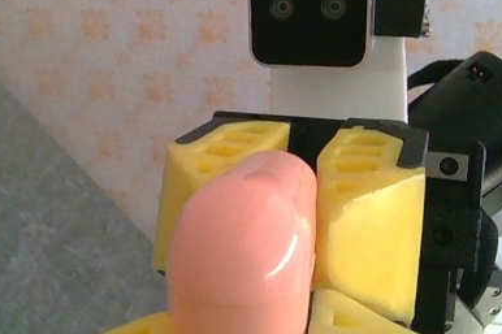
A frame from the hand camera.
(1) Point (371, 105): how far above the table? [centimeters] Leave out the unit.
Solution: 38.4
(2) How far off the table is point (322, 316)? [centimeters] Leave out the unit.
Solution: 36.2
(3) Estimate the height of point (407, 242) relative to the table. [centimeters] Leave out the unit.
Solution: 37.2
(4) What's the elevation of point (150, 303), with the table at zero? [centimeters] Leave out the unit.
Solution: 0.0
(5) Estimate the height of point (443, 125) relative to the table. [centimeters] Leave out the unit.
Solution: 39.7
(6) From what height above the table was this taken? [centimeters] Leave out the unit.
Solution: 39.3
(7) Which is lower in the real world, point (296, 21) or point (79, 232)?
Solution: point (79, 232)
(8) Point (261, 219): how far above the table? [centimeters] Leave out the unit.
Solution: 36.8
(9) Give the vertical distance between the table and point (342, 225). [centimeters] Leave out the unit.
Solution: 36.9
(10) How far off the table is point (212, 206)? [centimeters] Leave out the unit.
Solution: 36.4
